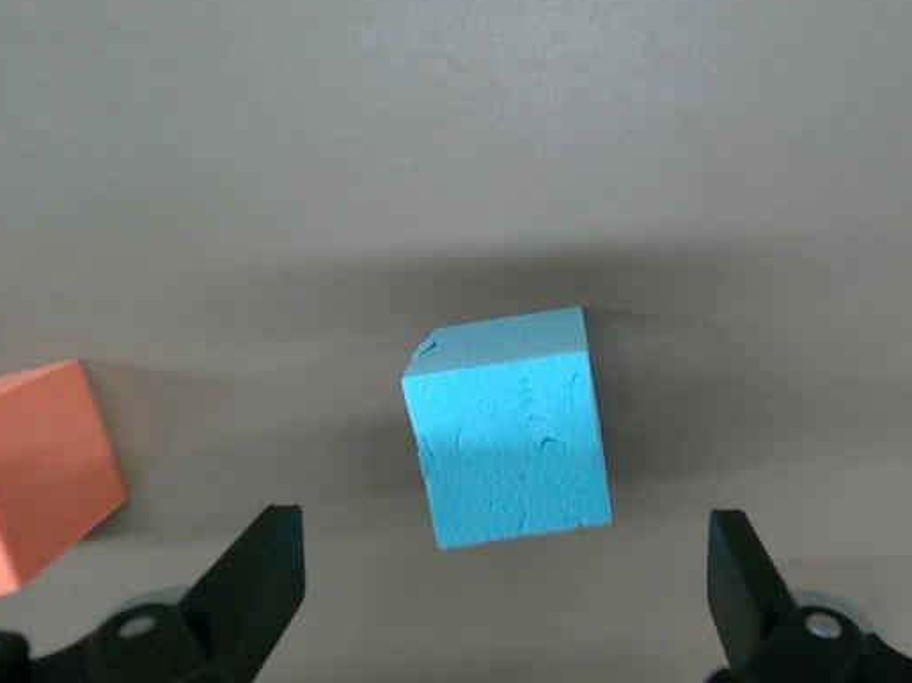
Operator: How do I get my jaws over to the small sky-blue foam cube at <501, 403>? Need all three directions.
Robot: Move the gripper 0.005 m left, 0.015 m up and 0.049 m forward.
